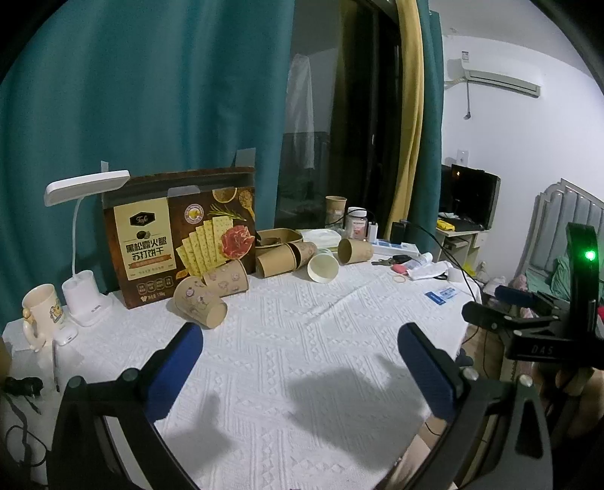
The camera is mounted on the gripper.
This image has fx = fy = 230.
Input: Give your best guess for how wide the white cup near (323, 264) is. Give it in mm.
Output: 75 mm
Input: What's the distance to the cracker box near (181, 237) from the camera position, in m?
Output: 0.426 m
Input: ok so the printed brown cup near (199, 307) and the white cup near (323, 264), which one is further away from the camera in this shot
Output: the white cup
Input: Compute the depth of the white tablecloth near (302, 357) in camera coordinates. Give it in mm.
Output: 340 mm
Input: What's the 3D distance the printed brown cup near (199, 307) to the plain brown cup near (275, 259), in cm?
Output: 23.4 cm
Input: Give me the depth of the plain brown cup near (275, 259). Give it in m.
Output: 0.552 m
